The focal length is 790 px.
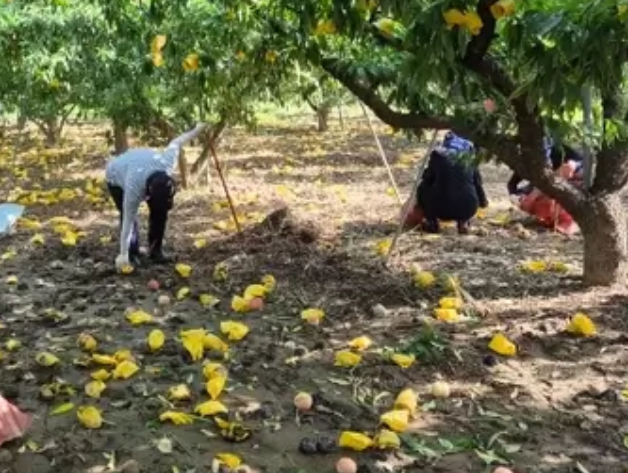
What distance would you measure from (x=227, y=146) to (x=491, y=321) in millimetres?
11037

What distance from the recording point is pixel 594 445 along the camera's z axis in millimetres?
3202

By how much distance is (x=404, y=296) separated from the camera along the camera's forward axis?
16.2 feet

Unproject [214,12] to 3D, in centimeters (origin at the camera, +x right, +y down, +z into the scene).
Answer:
(-80, -180, 618)

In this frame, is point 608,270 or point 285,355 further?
point 608,270

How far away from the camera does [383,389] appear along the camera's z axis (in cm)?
369

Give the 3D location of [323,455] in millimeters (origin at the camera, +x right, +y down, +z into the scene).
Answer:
(29, 834, 3089)

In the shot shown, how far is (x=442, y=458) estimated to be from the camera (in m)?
3.05

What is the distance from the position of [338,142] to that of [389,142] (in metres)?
1.18

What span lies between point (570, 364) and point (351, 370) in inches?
40.5

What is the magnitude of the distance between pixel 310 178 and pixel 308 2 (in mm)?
6992

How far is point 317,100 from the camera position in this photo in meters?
14.5

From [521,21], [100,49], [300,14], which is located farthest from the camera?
[100,49]

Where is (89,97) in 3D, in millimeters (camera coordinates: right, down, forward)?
(-2743, -1706, 9310)

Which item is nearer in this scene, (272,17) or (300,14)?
(300,14)

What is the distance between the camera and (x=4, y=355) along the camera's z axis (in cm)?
410

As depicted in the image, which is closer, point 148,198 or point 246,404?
point 246,404

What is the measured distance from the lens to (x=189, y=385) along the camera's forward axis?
370 centimetres

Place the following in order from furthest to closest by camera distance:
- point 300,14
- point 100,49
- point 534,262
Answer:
point 100,49 → point 534,262 → point 300,14

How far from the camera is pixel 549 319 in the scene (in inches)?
176

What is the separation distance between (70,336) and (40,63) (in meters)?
6.12

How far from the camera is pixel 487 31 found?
3618 mm

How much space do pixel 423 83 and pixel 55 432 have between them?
2.18 metres
